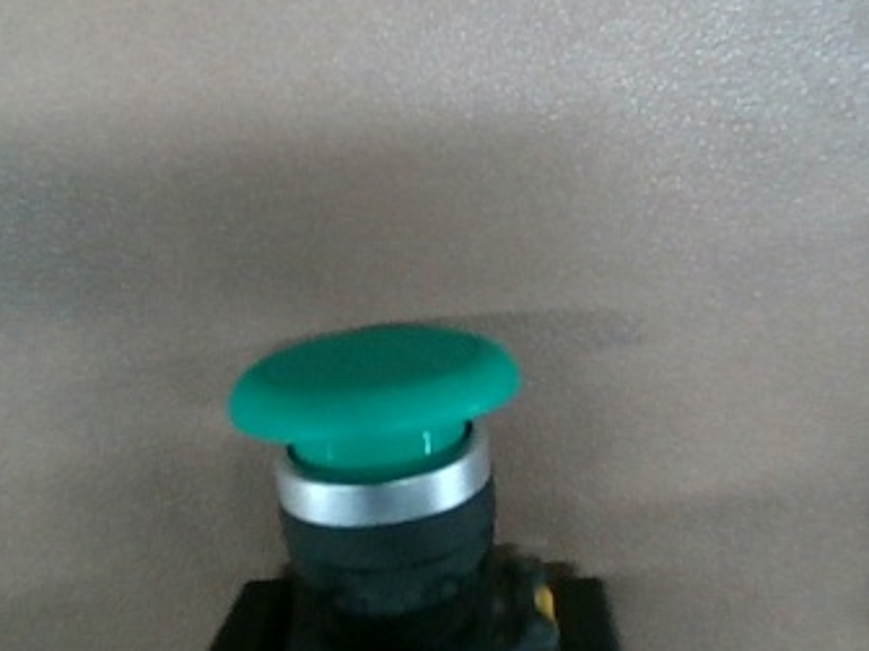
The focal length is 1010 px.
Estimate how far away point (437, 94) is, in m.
0.148
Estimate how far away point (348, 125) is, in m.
0.149
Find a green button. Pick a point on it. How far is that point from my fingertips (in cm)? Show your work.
Where the fingertips would meet: pixel (422, 631), depth ≈ 16.4 cm
Green button: pixel (374, 403), depth ≈ 12.4 cm
Forward = object depth - fingertip depth = 12.4 - 16.4 = -4.0 cm
Right of the fingertips ≈ -0.3 cm
Down from the fingertips ≈ -4.3 cm
Total distance = √(forward² + right² + down²) = √((-4.0)² + (-0.3)² + (-4.3)²) = 5.9 cm
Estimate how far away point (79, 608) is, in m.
0.158
